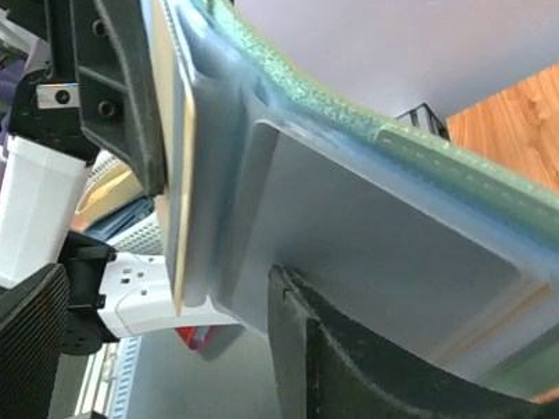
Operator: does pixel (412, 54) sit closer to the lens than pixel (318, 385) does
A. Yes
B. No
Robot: B. No
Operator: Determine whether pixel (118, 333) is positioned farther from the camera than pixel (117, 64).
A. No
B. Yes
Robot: B. Yes
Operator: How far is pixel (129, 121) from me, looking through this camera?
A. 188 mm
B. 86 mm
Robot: A. 188 mm
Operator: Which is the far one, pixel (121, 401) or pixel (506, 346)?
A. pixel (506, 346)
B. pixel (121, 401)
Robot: B. pixel (121, 401)
